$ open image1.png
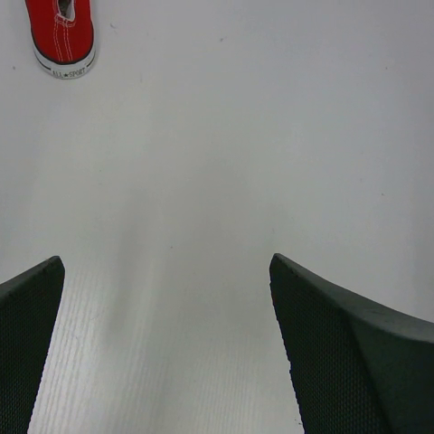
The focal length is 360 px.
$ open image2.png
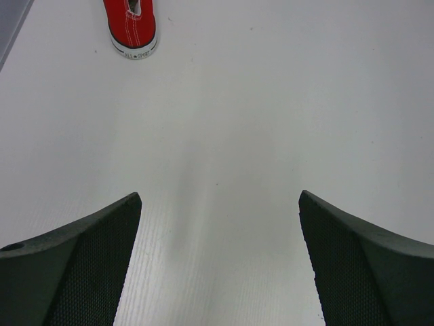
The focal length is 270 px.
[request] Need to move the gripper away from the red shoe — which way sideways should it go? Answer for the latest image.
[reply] right
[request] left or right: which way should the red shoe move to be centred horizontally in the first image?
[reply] right
